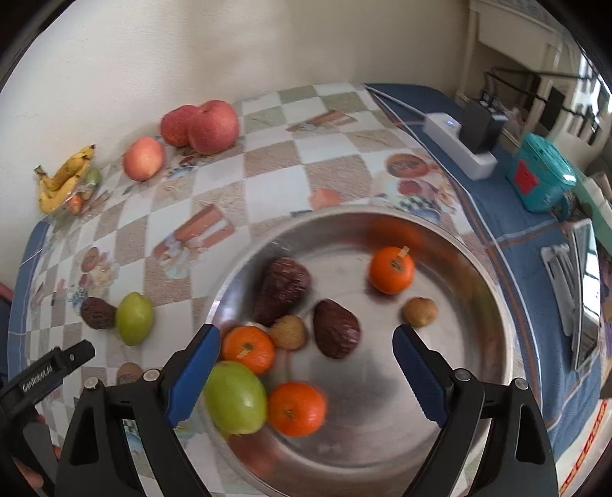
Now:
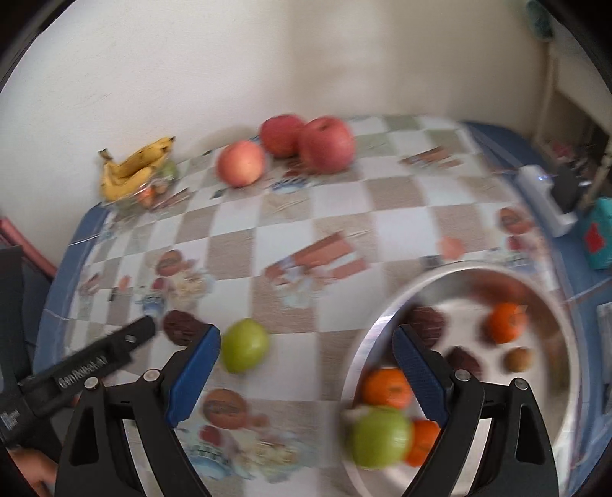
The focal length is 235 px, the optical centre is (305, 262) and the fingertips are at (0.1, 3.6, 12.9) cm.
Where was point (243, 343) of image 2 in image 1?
[128, 314]
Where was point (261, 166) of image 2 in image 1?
[160, 157]
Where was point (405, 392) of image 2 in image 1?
[260, 349]
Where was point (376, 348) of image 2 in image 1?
[230, 305]
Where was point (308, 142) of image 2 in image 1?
[193, 127]
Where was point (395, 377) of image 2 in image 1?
[247, 333]
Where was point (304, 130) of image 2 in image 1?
[191, 117]
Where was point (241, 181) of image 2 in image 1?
[142, 175]
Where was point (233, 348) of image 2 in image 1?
[122, 320]
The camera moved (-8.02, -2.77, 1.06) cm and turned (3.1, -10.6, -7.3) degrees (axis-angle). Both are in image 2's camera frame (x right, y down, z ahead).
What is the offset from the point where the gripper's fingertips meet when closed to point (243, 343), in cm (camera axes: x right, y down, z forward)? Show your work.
Same point in image 1: (128, 314)
Lens distortion: too large to triangulate
Estimated depth ~ 17.3 cm
Right of the camera ~ -4.8 cm
Down from the camera ~ 6.3 cm
Offset = (right, down, depth) - fingertips = (-4.8, 6.3, 17.3) - (0.1, 3.6, 12.9) = (-4.9, 2.7, 4.4) cm
Between the fingers? no
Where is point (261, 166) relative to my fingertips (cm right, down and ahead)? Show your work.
Same point in image 1: (160, 157)
Lens distortion: too large to triangulate
Estimated depth ~ 30.9 cm
Right of the camera ~ -6.1 cm
Down from the camera ~ -13.6 cm
Offset = (right, down, depth) - fingertips = (-6.1, -13.6, 30.9) - (0.1, 3.6, 12.9) = (-6.2, -17.2, 18.0) cm
Between the fingers? no
